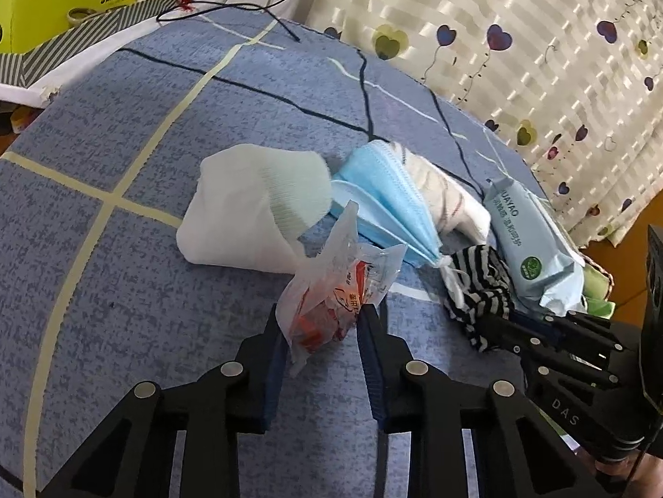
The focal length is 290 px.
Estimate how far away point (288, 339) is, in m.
0.10
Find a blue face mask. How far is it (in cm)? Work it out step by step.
Position in the image: (394, 214)
Edge pixels: (342, 166), (437, 234)
Span in pixels = sqrt((437 - 342)^2 + (234 - 166)^2) = 117 px
Actual span ≈ 7.4 cm
Depth = focal length * actual span / span in pixels = 290 * 7.4 / 117 = 18.3 cm
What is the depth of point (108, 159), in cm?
13.8
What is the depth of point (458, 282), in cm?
17.6
